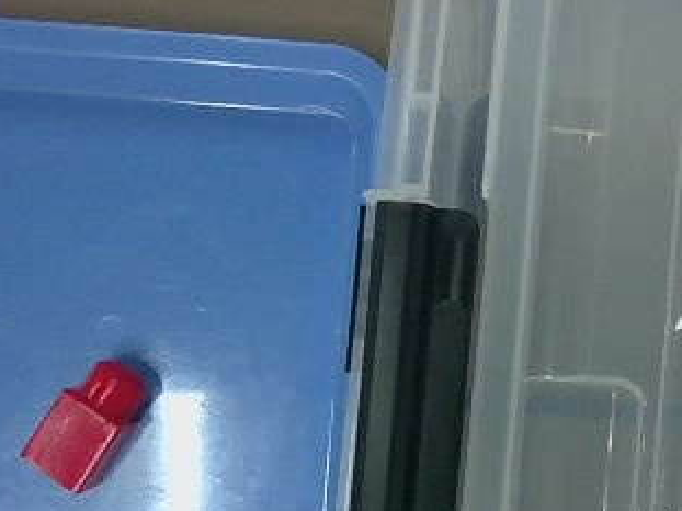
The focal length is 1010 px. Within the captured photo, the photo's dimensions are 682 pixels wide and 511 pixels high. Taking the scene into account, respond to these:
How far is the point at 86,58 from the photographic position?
47.5 centimetres

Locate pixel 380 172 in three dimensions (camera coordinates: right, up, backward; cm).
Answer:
(1.2, 2.6, -32.0)

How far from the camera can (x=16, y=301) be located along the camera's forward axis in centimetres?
49.0

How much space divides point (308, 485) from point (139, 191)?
0.160 m

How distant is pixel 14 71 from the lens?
0.487 metres

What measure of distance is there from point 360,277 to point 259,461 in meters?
0.190

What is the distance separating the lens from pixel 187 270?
0.485m

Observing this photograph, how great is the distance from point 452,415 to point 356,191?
19.4 centimetres

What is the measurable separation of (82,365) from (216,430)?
70mm

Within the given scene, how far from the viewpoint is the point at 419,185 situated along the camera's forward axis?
0.313 m

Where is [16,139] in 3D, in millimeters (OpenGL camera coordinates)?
(-152, 54, -495)

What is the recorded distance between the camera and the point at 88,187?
49.1cm

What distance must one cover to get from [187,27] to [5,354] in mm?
176

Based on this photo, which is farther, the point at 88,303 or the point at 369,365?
the point at 88,303

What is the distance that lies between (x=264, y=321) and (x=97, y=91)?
0.433 ft

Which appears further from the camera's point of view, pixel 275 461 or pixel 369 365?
pixel 275 461

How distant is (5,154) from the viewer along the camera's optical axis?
0.495 m

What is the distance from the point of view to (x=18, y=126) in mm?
495

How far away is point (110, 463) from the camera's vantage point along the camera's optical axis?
0.479 m

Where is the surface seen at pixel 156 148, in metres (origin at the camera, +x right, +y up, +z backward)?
(-0.086, 0.050, -0.490)

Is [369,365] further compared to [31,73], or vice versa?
[31,73]
